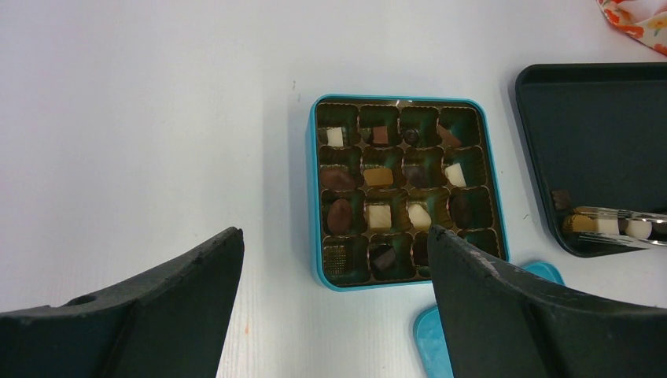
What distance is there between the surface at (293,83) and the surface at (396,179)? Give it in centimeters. roughly 16.0 centimeters
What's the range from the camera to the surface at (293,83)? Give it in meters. roughly 0.385 meters
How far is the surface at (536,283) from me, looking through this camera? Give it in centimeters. roughly 8.4 centimeters
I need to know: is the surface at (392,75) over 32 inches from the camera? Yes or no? no
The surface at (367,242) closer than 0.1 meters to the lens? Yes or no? no
